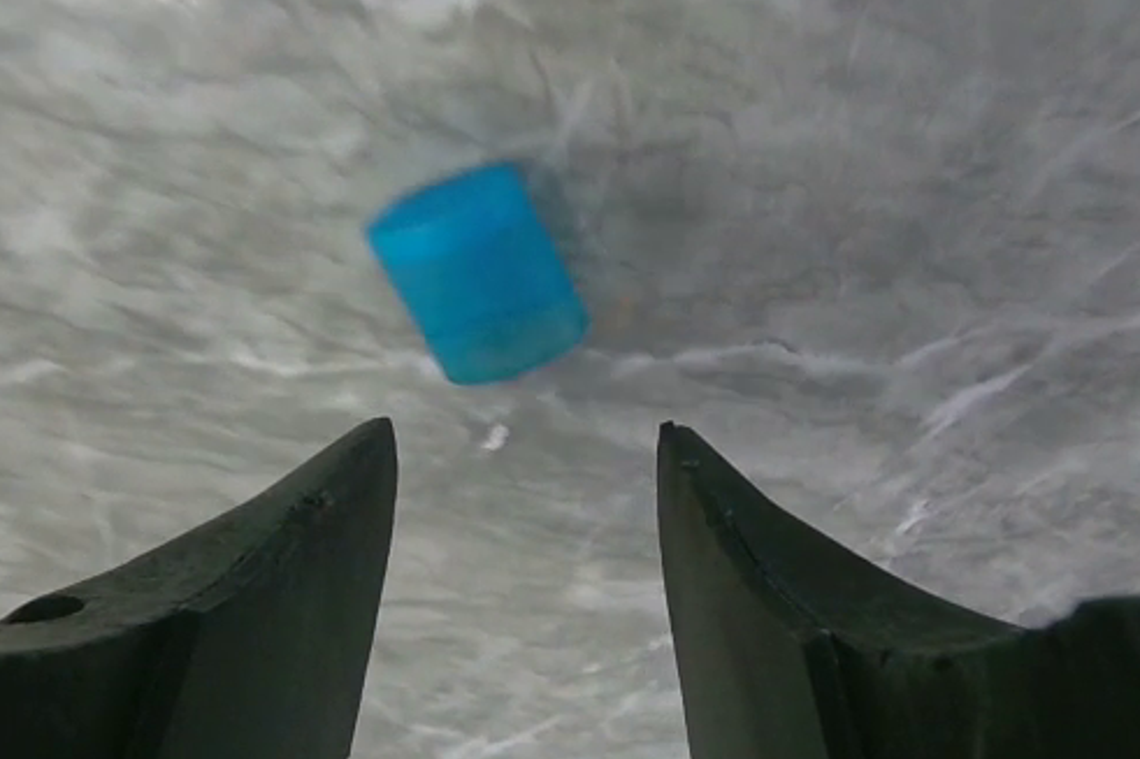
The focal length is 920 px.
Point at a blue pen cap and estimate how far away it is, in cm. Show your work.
Location: (467, 251)
Endpoints: (433, 184), (524, 372)
Size in pixels = √((524 - 433)² + (372 - 184)²) = 209 px
Real size ≈ 3.4 cm
Distance from the camera = focal length × real size / size in pixels = 920 × 3.4 / 209 = 15.0 cm
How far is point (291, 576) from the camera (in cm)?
9.1
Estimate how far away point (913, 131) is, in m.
0.143
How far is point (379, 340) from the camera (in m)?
0.166
